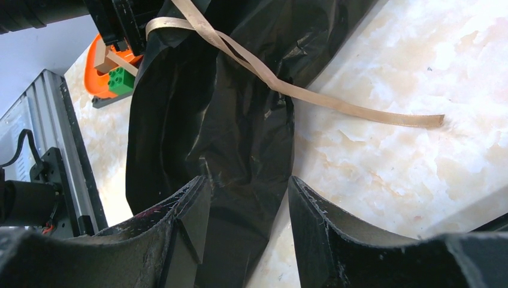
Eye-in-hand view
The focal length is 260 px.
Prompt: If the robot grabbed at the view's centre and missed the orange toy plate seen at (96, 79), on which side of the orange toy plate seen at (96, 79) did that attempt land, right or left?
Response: right

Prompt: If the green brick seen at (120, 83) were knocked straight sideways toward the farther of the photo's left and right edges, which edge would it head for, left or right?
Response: right

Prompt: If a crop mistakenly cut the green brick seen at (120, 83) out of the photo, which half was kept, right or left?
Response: right

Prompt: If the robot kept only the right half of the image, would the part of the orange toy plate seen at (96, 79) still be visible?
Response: no

